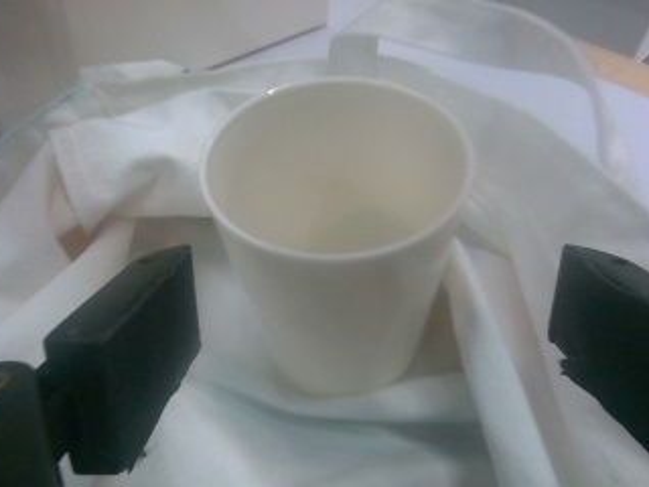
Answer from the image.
[request] If I'm looking through this camera, how far away is pixel <187, 114> (inches)? Round it.
[reply] 7 in
[request] What is the depth value of pixel <309, 78> (inches)? Round it.
[reply] 8 in
[request] Where along the depth axis is pixel <566, 240>, counting from the camera (inches)? Round it.
[reply] 6 in
[request] Depth reading at pixel <108, 171> (inches)? Round it.
[reply] 7 in
